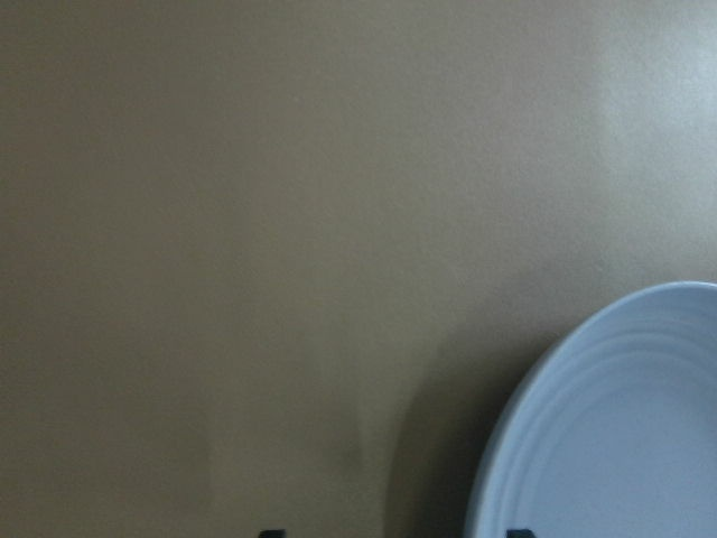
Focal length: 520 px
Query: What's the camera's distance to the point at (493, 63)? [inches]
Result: Around 8.9 in.
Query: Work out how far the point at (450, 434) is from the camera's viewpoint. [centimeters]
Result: Depth: 20.4 cm.
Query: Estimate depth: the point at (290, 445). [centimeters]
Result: 18.2 cm, roughly.
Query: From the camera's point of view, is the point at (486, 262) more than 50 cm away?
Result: No.
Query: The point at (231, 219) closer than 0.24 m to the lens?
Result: Yes.
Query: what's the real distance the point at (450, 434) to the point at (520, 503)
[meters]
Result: About 0.039 m, straight-line.
